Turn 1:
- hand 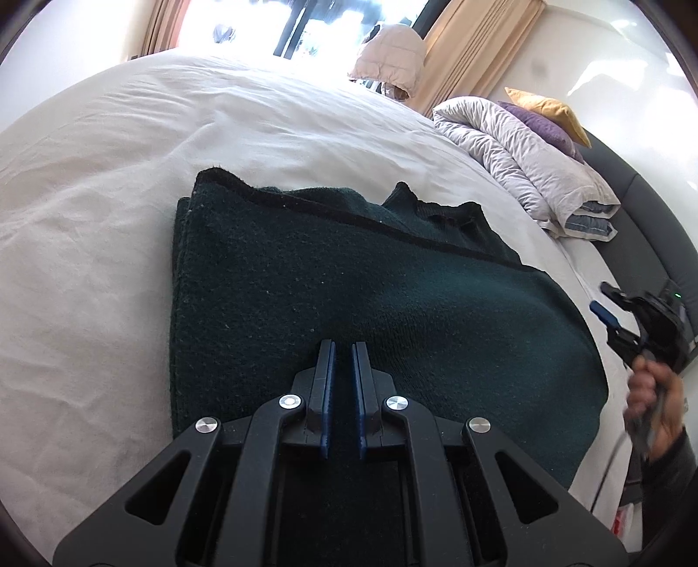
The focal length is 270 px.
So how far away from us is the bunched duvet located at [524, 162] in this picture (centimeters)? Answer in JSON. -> {"estimate_cm": 87.9}
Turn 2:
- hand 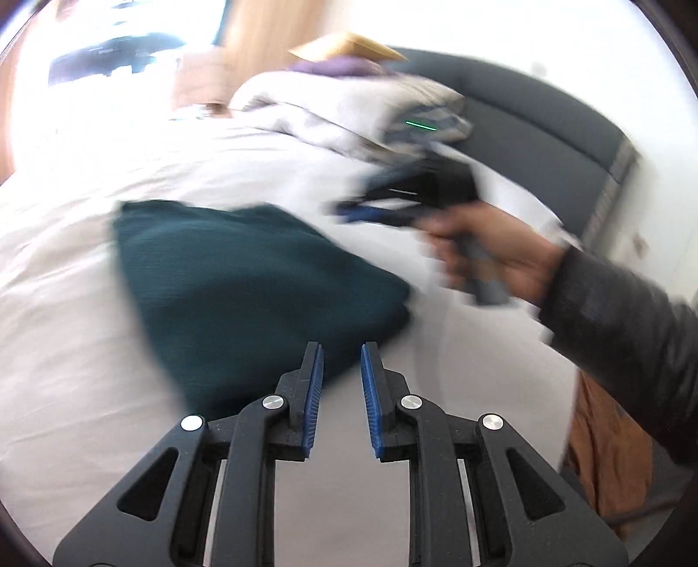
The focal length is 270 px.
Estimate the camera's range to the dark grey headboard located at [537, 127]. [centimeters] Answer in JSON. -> {"estimate_cm": 101.6}
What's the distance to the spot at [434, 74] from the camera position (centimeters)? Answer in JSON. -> {"estimate_cm": 133.0}
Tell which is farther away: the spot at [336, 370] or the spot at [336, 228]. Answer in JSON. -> {"estimate": "spot at [336, 228]"}
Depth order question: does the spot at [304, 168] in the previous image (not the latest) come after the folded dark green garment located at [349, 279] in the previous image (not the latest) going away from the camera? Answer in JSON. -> {"estimate": true}
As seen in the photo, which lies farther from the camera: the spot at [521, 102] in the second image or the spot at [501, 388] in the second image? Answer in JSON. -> {"estimate": "spot at [521, 102] in the second image"}
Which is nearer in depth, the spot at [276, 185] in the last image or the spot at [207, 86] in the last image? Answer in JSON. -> {"estimate": "spot at [276, 185] in the last image"}
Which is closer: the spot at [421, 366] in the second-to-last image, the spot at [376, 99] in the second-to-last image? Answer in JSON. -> {"estimate": "spot at [421, 366] in the second-to-last image"}
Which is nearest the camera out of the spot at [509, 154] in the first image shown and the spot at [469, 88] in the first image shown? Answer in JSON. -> {"estimate": "spot at [509, 154] in the first image shown"}
